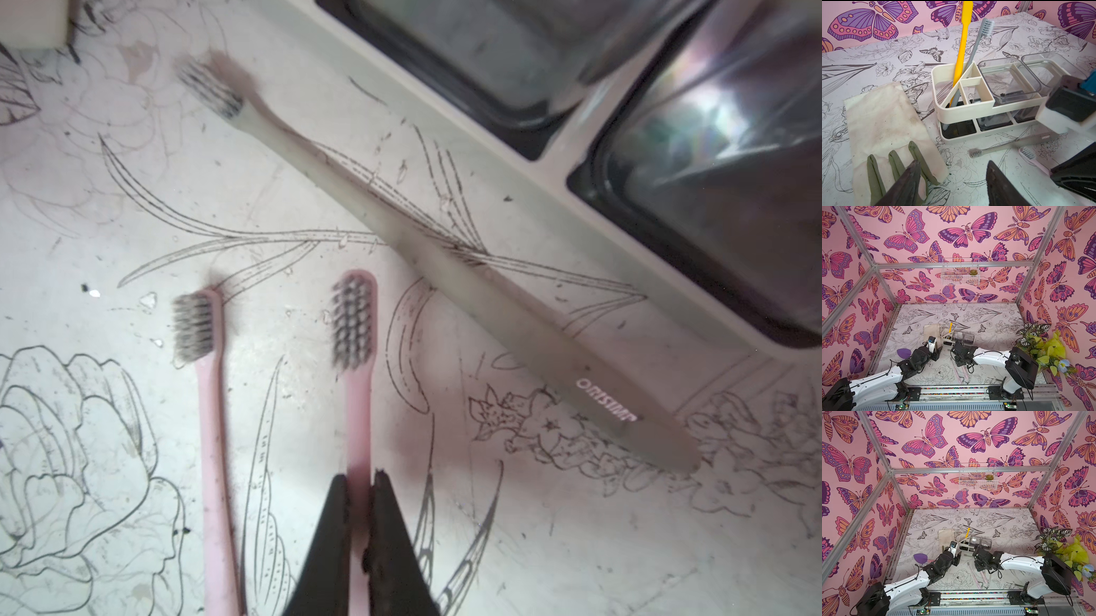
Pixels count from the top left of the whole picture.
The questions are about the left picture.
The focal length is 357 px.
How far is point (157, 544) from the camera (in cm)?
13.5
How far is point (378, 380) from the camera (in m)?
0.117
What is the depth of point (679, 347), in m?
0.105
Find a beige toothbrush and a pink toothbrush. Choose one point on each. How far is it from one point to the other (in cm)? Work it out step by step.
Beige toothbrush: pixel (434, 251), depth ~ 10.6 cm
Pink toothbrush: pixel (355, 333), depth ~ 8.3 cm
Difference across the image ~ 3.1 cm
Depth difference = 10.6 - 8.3 = 2.3 cm
Straight-line distance = sqrt(difference across the image**2 + depth difference**2) = sqrt(3.1**2 + 2.3**2) = 3.9 cm
